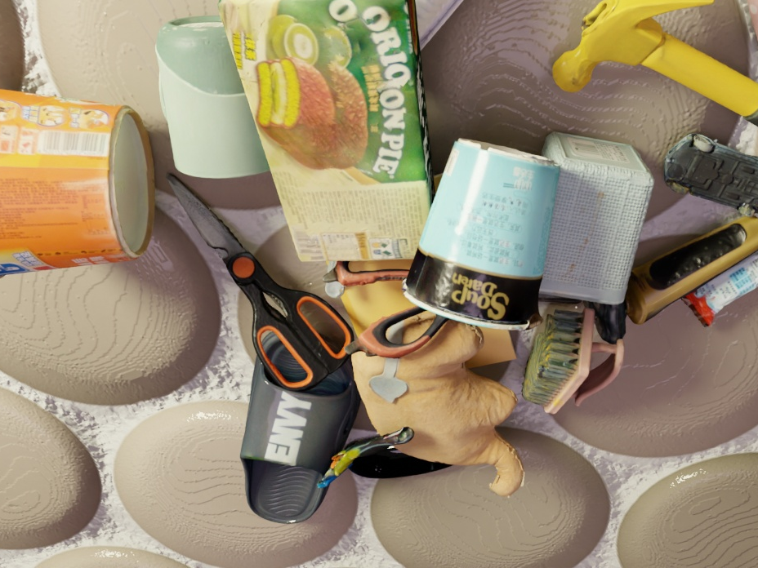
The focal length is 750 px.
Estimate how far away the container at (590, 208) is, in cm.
61.3
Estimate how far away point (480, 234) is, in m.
0.495
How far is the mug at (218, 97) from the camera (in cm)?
57.2
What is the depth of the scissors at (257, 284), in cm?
67.4
